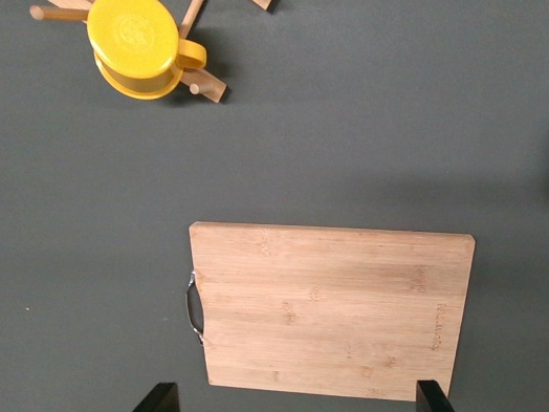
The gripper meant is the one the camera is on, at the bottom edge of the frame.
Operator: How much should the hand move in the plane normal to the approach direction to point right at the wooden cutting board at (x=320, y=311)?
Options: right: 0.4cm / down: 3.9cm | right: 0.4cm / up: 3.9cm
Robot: right: 0.4cm / down: 3.9cm
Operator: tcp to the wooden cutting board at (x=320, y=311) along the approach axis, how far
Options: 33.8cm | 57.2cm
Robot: 33.8cm
